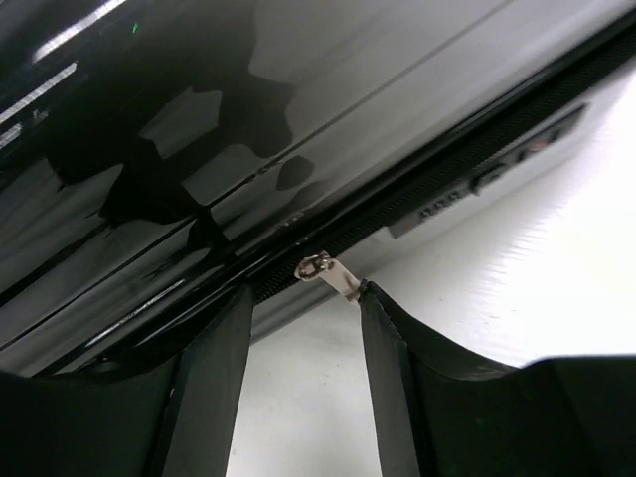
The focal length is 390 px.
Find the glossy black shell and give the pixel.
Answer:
[199,149]

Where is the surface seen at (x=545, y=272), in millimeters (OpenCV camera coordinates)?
(134, 19, 232)

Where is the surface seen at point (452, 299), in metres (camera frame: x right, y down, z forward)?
(0.083, 0.037, 0.246)

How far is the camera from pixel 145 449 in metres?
0.06

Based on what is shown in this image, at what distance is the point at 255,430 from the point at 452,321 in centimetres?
15.2

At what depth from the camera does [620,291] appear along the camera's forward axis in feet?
0.71

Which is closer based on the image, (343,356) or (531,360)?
(531,360)

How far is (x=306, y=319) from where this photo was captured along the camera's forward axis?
0.28 metres

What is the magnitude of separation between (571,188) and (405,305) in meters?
0.12

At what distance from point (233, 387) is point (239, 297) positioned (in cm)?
2.9

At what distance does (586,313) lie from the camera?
219 mm

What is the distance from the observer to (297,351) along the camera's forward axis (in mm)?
273

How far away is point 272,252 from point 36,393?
0.12 meters

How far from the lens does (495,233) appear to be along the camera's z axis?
24.7 cm

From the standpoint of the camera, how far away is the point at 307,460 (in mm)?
251

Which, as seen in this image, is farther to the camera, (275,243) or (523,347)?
(523,347)

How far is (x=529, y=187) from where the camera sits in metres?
0.25
